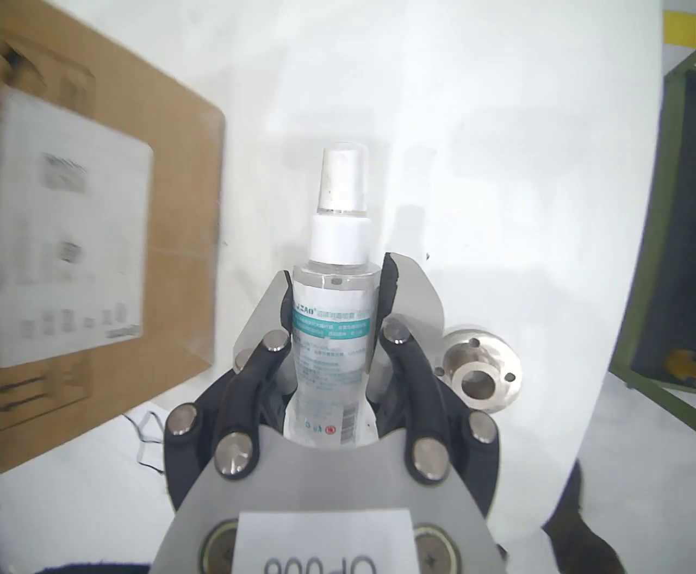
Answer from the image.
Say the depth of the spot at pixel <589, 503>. 644mm
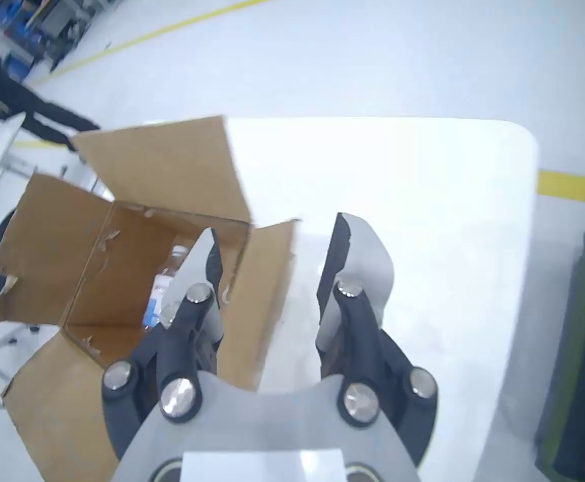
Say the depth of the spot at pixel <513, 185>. 337mm
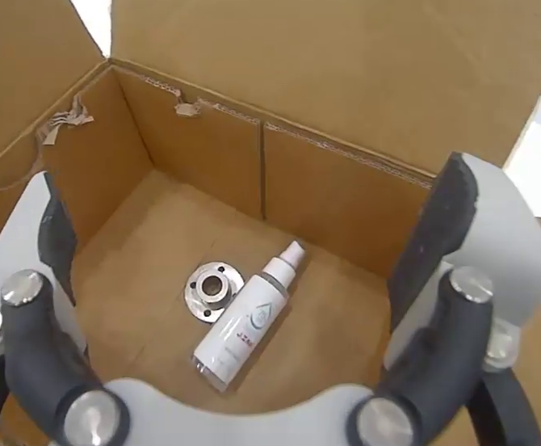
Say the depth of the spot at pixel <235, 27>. 261mm
